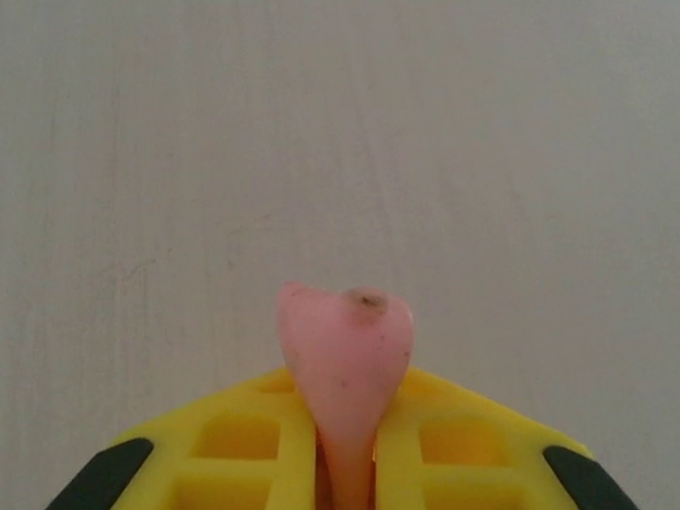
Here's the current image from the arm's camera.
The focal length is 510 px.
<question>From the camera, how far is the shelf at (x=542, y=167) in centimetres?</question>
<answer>Roughly 15.4 centimeters</answer>
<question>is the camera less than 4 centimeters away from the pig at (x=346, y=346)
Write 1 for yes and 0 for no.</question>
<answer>0</answer>
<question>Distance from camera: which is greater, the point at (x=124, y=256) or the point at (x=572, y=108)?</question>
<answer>The point at (x=572, y=108)</answer>
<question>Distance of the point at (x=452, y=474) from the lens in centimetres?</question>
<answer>Roughly 5.9 centimeters</answer>
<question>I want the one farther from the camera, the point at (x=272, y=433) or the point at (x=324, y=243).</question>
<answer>The point at (x=324, y=243)</answer>
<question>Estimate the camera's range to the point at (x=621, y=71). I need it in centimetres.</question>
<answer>Roughly 18.2 centimeters</answer>
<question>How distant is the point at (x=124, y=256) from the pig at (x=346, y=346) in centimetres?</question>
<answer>Roughly 6.2 centimeters</answer>
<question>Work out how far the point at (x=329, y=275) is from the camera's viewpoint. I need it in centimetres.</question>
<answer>Roughly 12.3 centimeters</answer>
